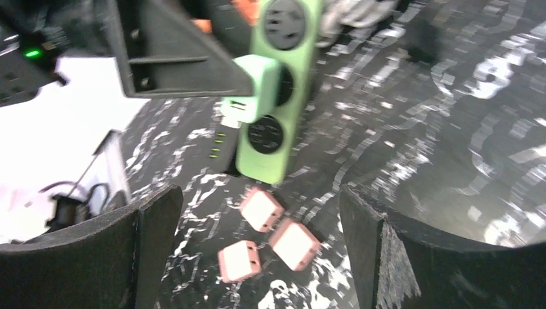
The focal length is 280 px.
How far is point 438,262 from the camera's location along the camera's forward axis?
61 millimetres

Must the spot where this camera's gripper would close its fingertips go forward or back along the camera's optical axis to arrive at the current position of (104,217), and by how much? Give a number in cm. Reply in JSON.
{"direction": "back", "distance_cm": 5.5}

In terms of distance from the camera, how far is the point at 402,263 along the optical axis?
3.05 inches

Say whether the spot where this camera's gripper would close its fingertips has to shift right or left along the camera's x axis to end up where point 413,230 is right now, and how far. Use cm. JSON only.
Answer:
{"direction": "right", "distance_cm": 5.0}

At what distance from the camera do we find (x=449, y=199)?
25.7cm

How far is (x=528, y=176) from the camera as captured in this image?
0.230m

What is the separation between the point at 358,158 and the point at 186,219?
0.983 feet

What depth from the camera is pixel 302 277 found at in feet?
1.036

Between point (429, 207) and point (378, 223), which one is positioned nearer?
point (378, 223)

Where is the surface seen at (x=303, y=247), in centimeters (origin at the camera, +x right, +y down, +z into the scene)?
(3.2, 9.7, 30.0)

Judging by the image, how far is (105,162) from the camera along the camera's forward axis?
72.2 centimetres

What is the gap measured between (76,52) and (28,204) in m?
0.318

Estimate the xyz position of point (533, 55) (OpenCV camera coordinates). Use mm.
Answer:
(240, -94, 255)

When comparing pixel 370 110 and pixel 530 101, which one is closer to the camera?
pixel 530 101

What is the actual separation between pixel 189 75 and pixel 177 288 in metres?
0.363

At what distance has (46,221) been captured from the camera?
436 mm

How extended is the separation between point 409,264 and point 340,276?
0.240 meters

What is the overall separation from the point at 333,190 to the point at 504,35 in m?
0.232

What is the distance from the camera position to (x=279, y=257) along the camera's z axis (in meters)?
0.341

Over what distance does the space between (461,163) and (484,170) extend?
0.71 inches

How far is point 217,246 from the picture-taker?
404mm

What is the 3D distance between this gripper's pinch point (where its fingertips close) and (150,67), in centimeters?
11.4

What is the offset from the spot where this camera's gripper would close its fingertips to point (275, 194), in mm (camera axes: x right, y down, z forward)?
(10, 32, 226)

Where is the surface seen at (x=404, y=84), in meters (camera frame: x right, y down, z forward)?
(0.150, -0.083, 0.319)

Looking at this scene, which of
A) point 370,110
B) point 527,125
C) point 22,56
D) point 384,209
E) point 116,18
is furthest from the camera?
point 370,110

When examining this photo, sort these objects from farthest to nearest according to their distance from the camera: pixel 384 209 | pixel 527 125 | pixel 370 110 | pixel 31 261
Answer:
pixel 370 110 → pixel 527 125 → pixel 384 209 → pixel 31 261

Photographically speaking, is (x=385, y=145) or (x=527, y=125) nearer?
(x=527, y=125)
